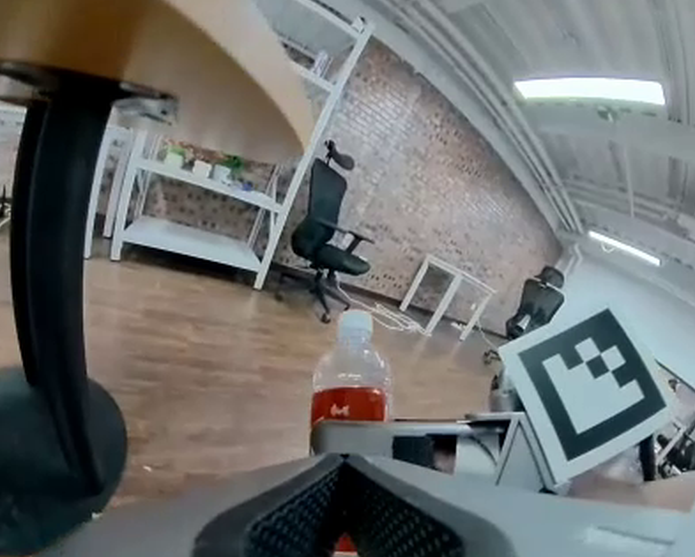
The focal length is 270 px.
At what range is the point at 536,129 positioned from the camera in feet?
8.417

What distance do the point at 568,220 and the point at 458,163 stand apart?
2.750 metres

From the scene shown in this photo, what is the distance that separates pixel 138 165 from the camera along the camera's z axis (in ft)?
4.017

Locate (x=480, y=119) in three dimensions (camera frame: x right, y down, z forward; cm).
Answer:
(155.0, -192.0, 281.1)

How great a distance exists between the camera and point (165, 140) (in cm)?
166.5

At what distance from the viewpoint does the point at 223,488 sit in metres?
0.067

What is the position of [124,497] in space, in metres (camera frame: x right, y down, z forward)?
(-0.501, 0.468, 0.353)

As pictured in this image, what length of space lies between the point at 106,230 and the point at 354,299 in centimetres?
226.8

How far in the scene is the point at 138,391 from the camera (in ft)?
2.114

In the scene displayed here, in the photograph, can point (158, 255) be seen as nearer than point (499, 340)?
Yes

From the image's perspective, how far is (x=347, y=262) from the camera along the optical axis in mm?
1877

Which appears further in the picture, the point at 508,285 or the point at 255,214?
the point at 508,285

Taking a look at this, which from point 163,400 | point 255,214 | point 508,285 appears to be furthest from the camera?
point 508,285

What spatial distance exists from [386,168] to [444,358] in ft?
6.304

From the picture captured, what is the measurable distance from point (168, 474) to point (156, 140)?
2135 millimetres

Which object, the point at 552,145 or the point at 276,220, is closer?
the point at 276,220

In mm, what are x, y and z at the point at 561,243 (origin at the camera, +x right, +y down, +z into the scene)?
(4407, -866, 4724)

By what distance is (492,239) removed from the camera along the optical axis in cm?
372.1

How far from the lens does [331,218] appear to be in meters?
2.124

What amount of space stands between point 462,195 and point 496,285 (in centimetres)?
188.4

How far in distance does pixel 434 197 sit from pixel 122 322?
306.1 centimetres

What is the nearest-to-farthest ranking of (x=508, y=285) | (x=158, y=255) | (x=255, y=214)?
(x=158, y=255) < (x=255, y=214) < (x=508, y=285)

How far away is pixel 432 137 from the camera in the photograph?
8.838ft
